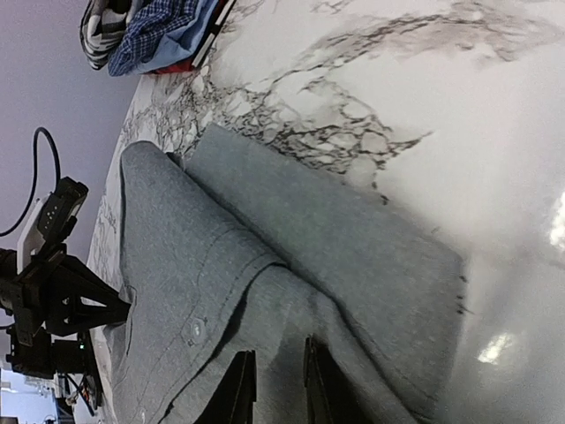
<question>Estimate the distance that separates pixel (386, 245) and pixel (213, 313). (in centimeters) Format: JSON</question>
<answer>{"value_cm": 8.2}</answer>
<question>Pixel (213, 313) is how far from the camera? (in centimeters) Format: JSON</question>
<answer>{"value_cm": 12.9}</answer>
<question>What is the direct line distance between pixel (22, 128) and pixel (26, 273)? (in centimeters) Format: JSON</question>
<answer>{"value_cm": 38.8}</answer>
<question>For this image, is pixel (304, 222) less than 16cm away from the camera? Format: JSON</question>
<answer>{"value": true}</answer>
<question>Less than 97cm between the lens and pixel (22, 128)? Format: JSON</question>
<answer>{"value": true}</answer>
